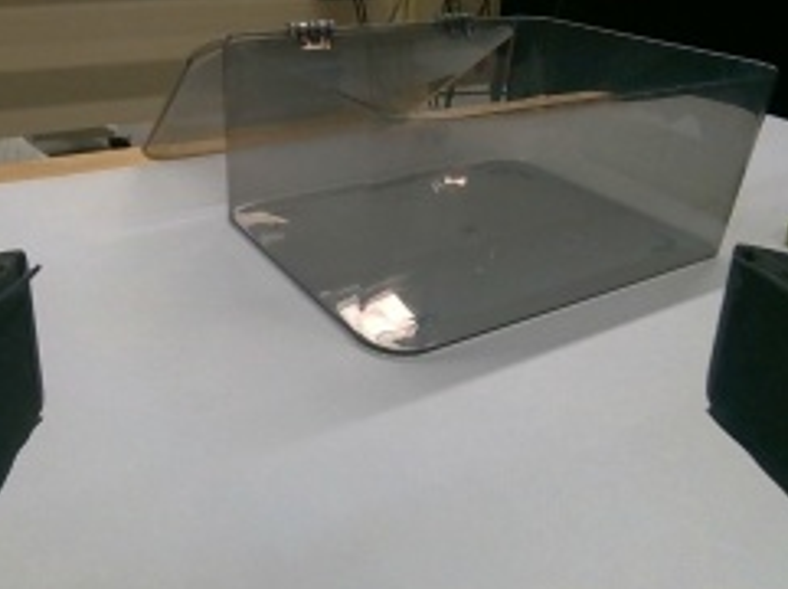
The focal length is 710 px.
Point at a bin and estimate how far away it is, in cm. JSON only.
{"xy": [488, 168], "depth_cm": 25.8}
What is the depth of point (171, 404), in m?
0.25
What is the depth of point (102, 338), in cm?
28.5
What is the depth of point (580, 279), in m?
0.31
